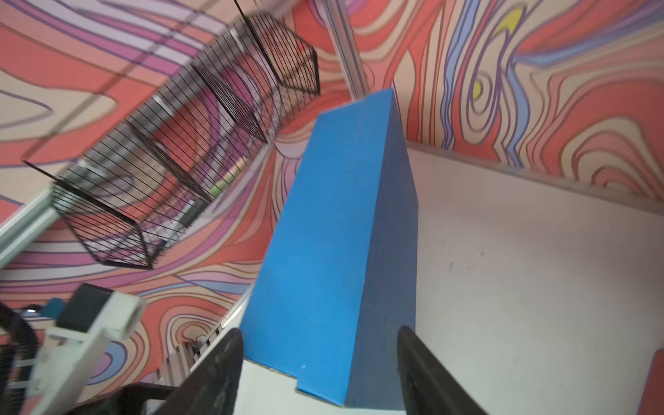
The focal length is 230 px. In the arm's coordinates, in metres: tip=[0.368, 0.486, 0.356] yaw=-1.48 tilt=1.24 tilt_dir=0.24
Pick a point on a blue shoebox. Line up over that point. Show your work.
Blue shoebox: at (330, 233)
Spot straight below the gripper: (419, 409)
Offset right in the image ≈ -0.015 m
Offset up in the image ≈ 0.090 m
Image right, in the arm's axes = (cos(yaw), sin(yaw)) = (cos(-1.48), sin(-1.48)) = (0.091, -0.996)
Image up, in the arm's axes = (-sin(yaw), cos(yaw)) = (0.996, 0.091)
Move = offset right × image right + offset up × image up = -0.015 × (0.091, -0.996) + 0.090 × (0.996, 0.091) = (0.088, 0.023) m
Target = tip + move = (0.368, 0.486) + (0.088, 0.023) = (0.456, 0.509) m
Length of the move = √(0.088² + 0.023²) = 0.091 m
Lined up already (within 0.02 m)? 0.091 ≥ 0.02, so no
